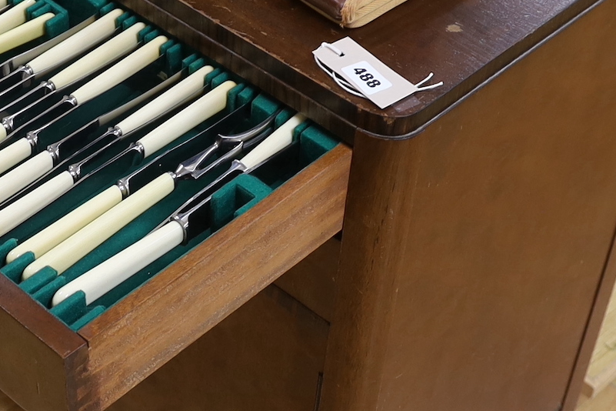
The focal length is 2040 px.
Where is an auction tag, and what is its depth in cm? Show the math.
Pixel: (366, 73)
Edges: (314, 50), (435, 88)
Apparent span = √((435 - 314)² + (88 - 50)²) = 127 px
Actual span ≈ 7.7 cm
Distance from the camera = focal length × actual span / apparent span = 2040 × 7.7 / 127 = 123.7 cm
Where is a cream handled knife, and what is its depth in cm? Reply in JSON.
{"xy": [3, 95], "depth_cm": 132.0}
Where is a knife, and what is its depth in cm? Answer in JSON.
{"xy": [94, 155], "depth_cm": 128.6}
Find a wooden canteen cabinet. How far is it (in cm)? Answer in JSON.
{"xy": [344, 254], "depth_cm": 131.3}
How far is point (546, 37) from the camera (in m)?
1.31
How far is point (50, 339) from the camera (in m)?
1.14
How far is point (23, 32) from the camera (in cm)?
135.4
